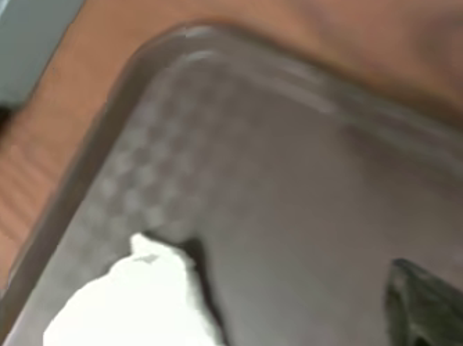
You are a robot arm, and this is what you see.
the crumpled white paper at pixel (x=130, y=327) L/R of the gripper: left
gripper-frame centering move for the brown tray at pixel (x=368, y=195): right by 0.100 m, then down by 0.058 m
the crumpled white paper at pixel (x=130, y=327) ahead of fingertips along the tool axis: 0.106 m
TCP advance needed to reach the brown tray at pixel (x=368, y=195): 0.137 m
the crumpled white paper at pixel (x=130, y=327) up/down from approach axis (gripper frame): down by 0.123 m
